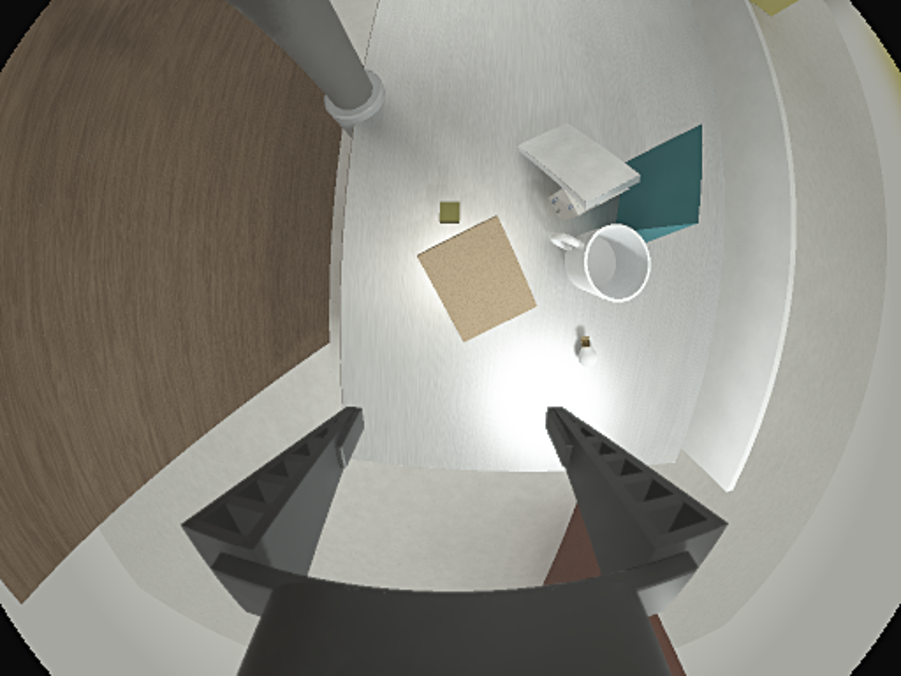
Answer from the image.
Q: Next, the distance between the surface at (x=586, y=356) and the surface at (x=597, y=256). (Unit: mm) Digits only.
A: 145
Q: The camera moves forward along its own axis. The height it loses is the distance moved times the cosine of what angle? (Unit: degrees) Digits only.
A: 13
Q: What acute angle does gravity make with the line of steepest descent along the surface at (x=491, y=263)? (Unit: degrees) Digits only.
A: 80
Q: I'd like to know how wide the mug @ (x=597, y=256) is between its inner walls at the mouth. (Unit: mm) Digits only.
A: 87
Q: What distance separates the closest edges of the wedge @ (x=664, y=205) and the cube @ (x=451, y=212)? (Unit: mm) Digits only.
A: 228
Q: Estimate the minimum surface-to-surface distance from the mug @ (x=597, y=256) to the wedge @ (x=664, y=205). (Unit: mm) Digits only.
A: 12
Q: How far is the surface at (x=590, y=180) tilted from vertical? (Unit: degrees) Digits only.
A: 50
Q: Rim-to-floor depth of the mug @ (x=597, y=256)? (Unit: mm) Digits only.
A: 82
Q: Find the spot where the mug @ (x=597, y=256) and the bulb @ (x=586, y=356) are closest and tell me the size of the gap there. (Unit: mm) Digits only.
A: 63
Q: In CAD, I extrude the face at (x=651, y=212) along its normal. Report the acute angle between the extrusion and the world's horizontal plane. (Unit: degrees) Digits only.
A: 0
